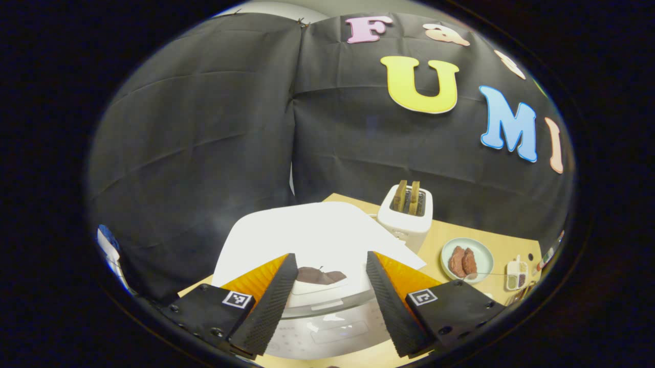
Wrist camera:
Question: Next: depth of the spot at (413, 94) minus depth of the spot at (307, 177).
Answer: approximately -0.440 metres

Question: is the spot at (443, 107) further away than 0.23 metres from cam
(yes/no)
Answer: yes

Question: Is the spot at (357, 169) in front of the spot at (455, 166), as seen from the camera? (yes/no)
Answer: no

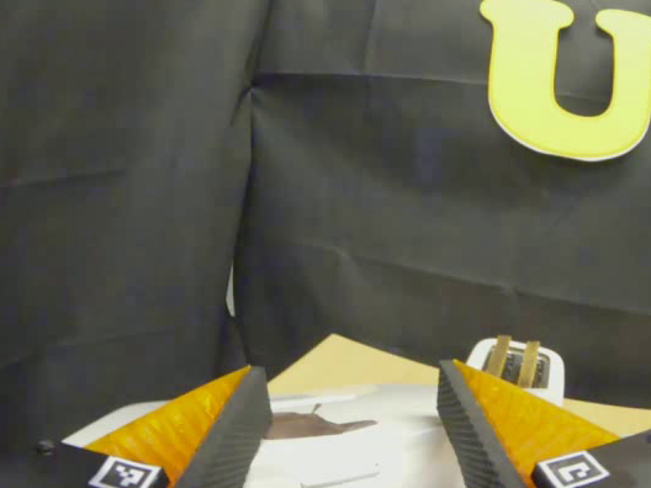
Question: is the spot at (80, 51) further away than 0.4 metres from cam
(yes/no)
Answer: yes

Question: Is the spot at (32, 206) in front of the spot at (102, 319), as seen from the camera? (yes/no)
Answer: yes

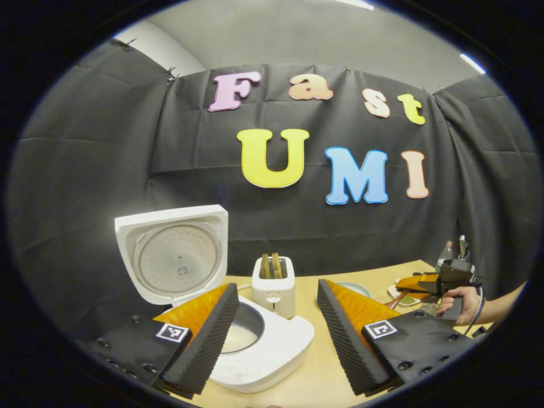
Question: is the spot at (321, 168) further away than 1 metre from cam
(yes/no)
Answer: no

